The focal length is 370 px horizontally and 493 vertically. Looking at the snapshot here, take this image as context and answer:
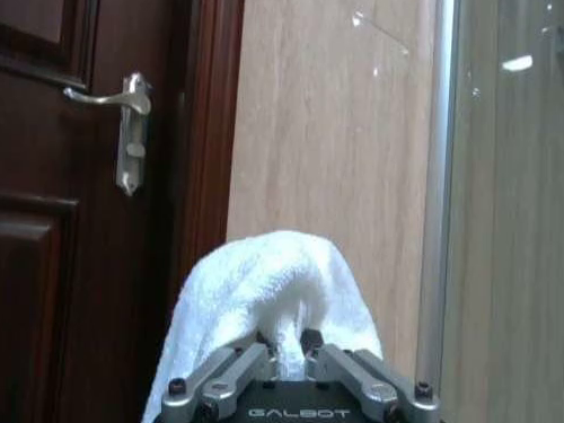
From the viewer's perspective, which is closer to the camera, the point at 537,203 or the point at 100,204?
the point at 100,204

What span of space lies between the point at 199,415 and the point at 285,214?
1.640ft

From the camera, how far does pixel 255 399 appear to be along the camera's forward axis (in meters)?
0.14

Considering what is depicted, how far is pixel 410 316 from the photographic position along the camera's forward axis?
79.5 centimetres

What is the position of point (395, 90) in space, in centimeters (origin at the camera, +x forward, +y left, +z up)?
(77.8, -23.5, 18.9)

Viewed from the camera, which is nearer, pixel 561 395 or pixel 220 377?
pixel 220 377

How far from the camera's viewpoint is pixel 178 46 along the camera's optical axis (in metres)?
0.58

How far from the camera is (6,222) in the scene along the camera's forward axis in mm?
491

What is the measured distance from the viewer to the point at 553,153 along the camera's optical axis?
122.3 cm

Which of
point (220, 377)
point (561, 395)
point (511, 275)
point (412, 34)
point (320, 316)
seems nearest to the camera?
point (220, 377)

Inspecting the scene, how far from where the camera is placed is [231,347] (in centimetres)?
17.4

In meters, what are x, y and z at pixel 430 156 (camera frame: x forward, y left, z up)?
(0.834, -0.330, 0.093)

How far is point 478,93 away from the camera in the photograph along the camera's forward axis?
3.144ft

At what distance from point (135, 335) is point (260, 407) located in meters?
0.51

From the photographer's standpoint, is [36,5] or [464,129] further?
[464,129]

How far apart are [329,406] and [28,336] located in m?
0.54

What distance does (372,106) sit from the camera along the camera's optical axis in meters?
0.74

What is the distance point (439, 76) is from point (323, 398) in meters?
0.83

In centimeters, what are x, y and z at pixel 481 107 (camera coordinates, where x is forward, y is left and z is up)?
(96.3, -51.0, 20.0)

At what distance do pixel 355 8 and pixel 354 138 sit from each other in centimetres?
19.0

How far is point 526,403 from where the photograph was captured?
111.1 cm

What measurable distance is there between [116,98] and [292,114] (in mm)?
283

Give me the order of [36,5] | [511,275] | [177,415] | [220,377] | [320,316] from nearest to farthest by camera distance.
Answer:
[177,415] → [220,377] → [320,316] → [36,5] → [511,275]
